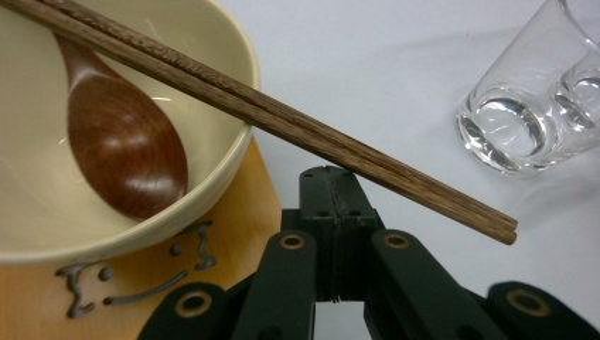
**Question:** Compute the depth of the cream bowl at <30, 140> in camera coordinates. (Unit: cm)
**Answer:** about 13.8cm

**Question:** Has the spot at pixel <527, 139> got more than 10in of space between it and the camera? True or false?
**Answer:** false

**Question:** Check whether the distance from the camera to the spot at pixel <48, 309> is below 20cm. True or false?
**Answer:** true

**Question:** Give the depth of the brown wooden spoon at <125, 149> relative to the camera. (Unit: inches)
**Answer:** about 5.1in

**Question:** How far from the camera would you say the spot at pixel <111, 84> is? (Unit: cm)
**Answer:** about 12.8cm

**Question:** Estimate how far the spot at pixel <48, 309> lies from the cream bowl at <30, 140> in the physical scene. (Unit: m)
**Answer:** about 0.075m

